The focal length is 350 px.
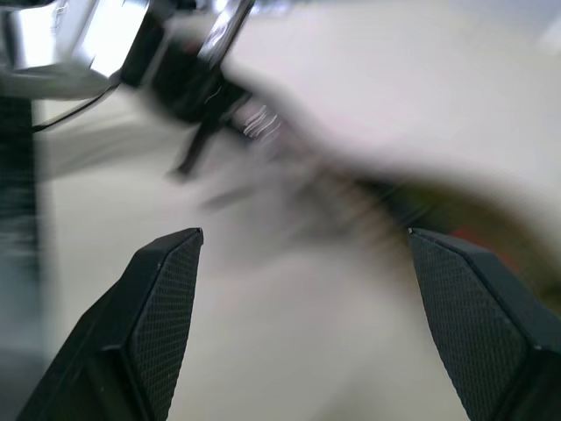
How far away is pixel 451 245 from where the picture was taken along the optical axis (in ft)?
0.264

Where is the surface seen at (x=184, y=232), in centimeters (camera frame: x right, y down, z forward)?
(-2.6, 0.6, 9.6)

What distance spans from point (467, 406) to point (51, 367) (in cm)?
7.7

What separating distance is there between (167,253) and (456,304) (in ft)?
0.209

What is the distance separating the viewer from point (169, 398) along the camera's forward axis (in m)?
0.072

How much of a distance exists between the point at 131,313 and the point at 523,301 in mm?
70

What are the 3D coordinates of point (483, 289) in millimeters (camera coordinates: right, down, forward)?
(40, 15, 66)

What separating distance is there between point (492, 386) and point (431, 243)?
3.4cm

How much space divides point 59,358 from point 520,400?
77 millimetres

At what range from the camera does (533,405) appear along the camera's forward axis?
57mm

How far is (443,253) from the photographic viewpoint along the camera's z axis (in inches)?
3.18

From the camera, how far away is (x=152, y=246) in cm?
8.0

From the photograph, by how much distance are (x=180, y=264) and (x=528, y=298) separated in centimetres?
7.0

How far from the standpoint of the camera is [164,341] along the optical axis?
69 mm

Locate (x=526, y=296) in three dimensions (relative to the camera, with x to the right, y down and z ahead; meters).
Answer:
(0.046, 0.016, 0.063)

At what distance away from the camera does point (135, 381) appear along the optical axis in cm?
5.9

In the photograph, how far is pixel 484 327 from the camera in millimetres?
66

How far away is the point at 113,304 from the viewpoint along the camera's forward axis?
62 millimetres
